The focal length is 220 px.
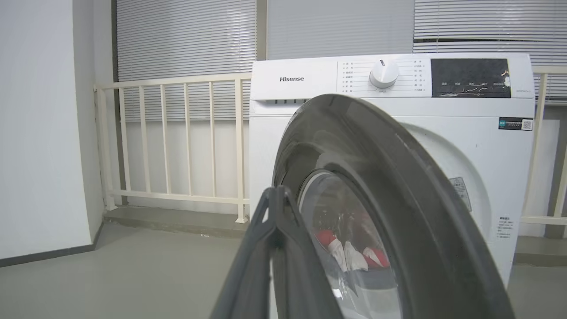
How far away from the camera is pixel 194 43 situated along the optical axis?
46.23 inches

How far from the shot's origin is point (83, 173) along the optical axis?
3.318 ft

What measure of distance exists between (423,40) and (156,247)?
5.443 ft

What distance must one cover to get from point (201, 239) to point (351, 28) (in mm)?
1323

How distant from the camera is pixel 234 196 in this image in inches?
48.27

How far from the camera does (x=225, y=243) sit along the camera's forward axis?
1133mm

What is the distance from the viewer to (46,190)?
920mm

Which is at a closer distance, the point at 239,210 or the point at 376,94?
the point at 376,94

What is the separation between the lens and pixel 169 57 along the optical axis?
3.961 ft

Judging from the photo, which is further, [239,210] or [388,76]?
[239,210]

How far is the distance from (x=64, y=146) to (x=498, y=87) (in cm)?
149.9

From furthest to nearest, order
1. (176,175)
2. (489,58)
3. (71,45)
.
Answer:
(176,175) → (71,45) → (489,58)

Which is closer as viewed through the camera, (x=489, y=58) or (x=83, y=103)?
(x=489, y=58)

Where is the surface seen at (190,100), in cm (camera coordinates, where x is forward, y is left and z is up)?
(117.4, 49.0, 28.9)

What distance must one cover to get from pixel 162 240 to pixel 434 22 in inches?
68.94

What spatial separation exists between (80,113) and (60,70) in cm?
19.5

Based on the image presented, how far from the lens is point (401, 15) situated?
1.02 m

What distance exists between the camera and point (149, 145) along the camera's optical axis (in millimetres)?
1264

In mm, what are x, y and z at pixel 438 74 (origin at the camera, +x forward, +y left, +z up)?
(418, -309, 157)

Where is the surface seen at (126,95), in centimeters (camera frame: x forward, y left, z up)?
(124.3, 90.1, 33.6)

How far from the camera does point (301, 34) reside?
3.604 feet

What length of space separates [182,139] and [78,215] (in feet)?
1.94

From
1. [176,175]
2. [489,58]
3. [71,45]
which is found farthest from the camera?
[176,175]
